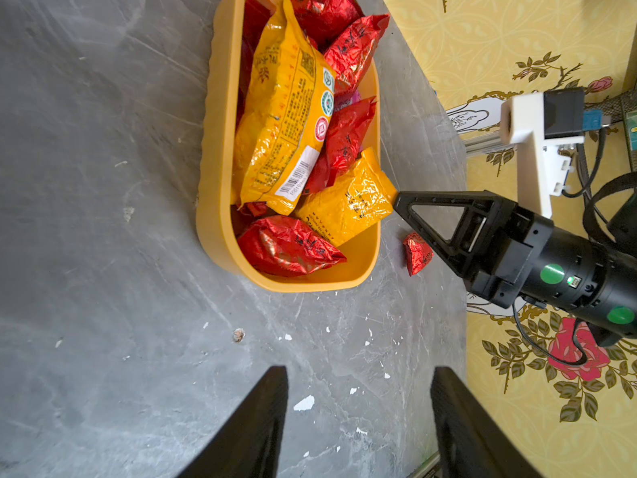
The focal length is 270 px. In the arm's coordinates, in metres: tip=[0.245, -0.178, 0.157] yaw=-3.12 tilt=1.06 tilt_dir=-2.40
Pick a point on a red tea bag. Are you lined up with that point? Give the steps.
Red tea bag: at (349, 123)
Where the gripper would land, going straight down: (177, 329)
Gap right in the image ≈ 0.077 m
Gap up in the image ≈ 0.145 m
Image right, in the arm's axes = (cos(yaw), sin(yaw)) = (cos(-3.12), sin(-3.12)) = (-1.000, -0.022)
Image up, in the arm's axes = (-sin(yaw), cos(yaw)) = (0.022, -1.000)
Move = gap right · image right + gap up · image up = 0.077 · (-1.000, -0.022) + 0.145 · (0.022, -1.000) = (-0.074, -0.147) m
Goal = tip + move = (0.245, -0.178) + (-0.074, -0.147) = (0.171, -0.325) m
Distance to move = √((-0.074)² + (-0.147)²) = 0.165 m
Lined up (within 0.02 m)? 0.165 ≥ 0.02, so no
